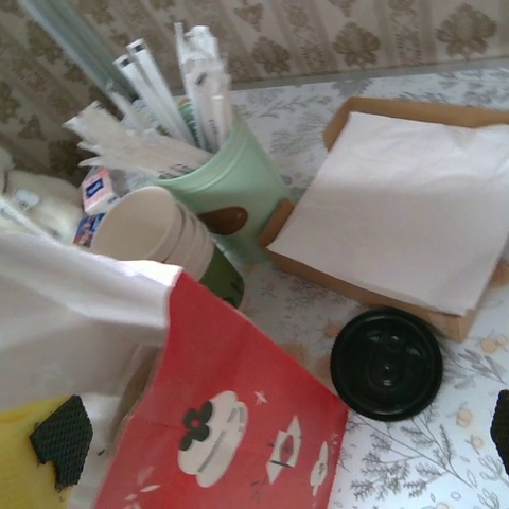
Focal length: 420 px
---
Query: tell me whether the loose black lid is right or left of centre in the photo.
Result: Right
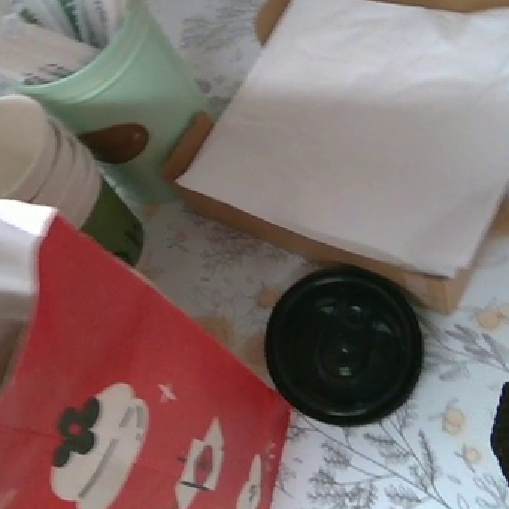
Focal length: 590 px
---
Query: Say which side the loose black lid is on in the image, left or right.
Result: Right
